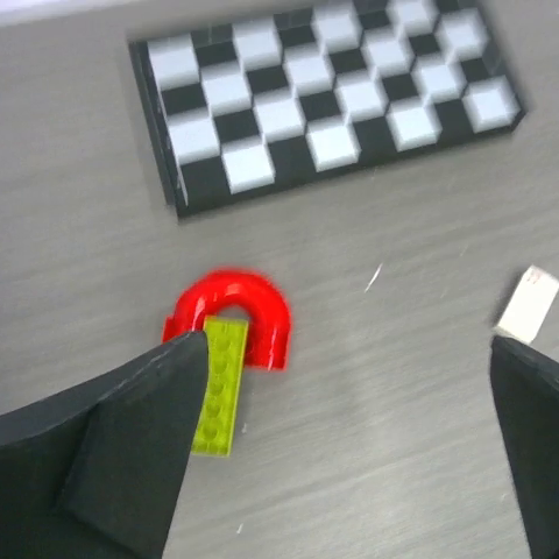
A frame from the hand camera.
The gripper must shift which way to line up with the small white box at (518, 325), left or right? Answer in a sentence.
I'm going with right.

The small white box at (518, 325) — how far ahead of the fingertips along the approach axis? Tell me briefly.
6.2 inches along the approach axis.

